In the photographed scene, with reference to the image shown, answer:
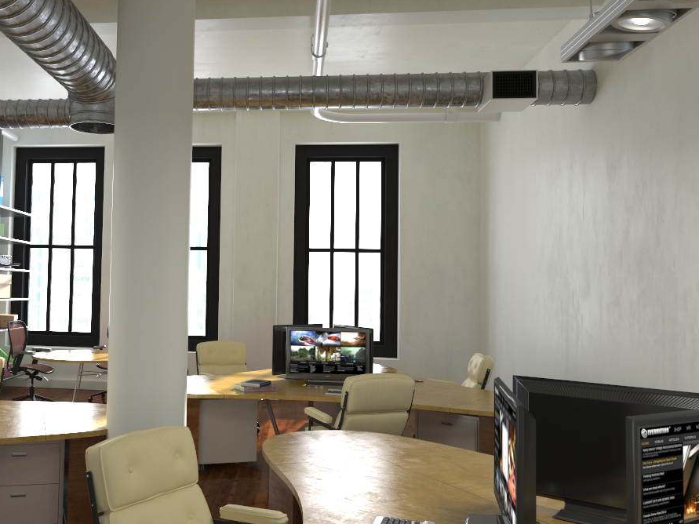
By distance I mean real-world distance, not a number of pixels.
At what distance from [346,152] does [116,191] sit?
717 centimetres

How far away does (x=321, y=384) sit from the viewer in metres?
6.78

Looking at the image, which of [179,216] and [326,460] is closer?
[326,460]

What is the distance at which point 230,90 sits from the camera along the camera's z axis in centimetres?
676

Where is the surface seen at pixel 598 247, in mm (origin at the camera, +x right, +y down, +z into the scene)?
(2196, -134, 6937)

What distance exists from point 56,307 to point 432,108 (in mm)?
10194

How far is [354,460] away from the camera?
12.7 feet

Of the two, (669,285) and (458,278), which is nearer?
(669,285)

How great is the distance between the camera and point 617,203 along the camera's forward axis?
6.59 metres

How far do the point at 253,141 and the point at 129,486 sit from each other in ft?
27.6

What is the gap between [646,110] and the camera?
611 centimetres

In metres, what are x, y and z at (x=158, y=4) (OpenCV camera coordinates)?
(-1.19, -1.63, 4.24)

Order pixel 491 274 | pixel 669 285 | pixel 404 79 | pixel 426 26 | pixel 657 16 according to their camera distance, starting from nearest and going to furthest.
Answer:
pixel 657 16
pixel 669 285
pixel 404 79
pixel 426 26
pixel 491 274

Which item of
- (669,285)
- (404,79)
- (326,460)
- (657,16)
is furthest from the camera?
(404,79)

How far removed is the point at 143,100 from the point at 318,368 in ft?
11.5

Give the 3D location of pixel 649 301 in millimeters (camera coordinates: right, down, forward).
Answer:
(2260, 304, 6016)

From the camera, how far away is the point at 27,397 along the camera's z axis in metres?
8.60

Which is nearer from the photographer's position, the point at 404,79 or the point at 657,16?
the point at 657,16

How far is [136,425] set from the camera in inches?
162

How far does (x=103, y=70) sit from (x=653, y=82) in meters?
4.35

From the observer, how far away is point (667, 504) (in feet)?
7.90

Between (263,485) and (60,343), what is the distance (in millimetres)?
6262

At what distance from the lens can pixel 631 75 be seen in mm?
6346
